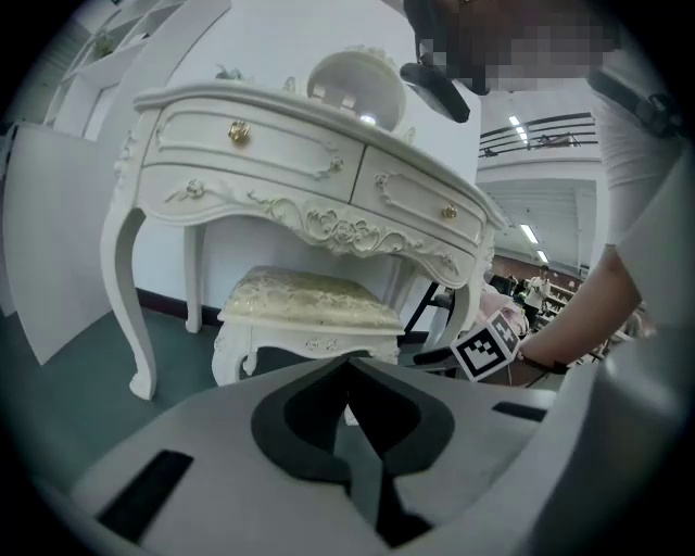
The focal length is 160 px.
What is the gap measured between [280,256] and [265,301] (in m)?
0.403

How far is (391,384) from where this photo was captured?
7.1cm

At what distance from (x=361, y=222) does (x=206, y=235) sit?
0.596 metres

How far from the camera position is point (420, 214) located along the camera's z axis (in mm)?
303

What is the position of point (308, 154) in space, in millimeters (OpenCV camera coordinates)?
(-61, -203, 226)

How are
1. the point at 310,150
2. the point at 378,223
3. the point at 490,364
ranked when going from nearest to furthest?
the point at 490,364 → the point at 310,150 → the point at 378,223

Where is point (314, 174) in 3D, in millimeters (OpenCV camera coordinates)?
(-53, -173, 240)

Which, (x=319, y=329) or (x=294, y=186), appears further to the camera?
(x=319, y=329)

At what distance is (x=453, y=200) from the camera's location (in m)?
0.304

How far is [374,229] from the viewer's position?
0.290m

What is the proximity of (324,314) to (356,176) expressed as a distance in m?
0.252

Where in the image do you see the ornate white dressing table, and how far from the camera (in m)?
(316, 175), 0.241 m

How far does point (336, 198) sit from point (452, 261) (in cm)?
29.1

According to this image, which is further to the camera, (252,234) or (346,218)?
(252,234)

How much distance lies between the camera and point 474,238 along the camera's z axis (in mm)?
343

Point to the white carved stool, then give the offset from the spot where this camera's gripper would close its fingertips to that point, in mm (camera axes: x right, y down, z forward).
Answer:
(308, 300), offset (-77, -16, 186)

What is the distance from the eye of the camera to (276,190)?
22.7cm

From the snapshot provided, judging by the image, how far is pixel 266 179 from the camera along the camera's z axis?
0.714 feet

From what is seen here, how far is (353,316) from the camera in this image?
0.305 m

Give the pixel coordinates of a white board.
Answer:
(42,239)
